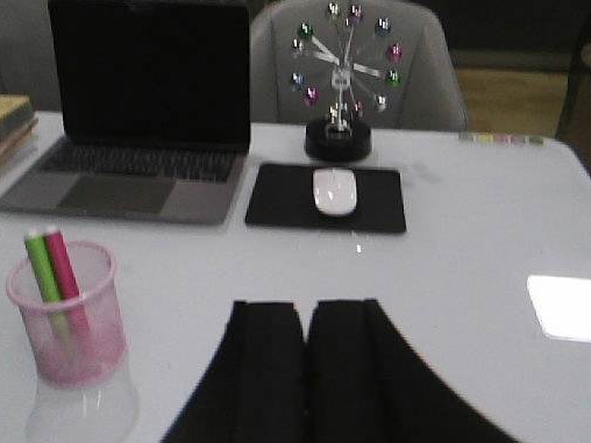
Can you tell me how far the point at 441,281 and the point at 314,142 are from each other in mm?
320

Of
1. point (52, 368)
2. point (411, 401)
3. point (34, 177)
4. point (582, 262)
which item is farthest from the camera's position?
point (34, 177)

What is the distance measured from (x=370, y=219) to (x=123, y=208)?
0.322 m

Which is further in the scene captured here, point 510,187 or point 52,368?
point 510,187

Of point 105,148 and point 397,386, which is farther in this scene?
point 105,148

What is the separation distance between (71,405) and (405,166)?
0.561 m

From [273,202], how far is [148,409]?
0.344 m

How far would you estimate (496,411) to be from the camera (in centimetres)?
51.0

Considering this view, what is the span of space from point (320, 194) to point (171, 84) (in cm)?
30.4

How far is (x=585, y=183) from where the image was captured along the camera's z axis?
0.832m

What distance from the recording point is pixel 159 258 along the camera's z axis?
68.0cm

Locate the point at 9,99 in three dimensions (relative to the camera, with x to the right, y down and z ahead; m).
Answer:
(-0.439, -0.188, 0.880)

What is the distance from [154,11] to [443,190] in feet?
1.613

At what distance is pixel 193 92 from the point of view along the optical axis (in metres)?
0.870

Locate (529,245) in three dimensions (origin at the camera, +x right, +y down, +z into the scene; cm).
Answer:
(28.7, 3.0, 70.9)

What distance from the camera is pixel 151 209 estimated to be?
74.8cm

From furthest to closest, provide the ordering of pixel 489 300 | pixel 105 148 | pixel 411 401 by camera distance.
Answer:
pixel 105 148 → pixel 489 300 → pixel 411 401

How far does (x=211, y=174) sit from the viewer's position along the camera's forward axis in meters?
0.822

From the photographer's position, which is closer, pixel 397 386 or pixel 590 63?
pixel 397 386

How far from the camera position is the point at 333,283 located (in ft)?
2.121

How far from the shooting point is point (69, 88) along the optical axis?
2.907 feet

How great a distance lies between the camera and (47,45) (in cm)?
123.3

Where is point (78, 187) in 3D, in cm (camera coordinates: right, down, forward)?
(-29.7, -4.7, 78.8)
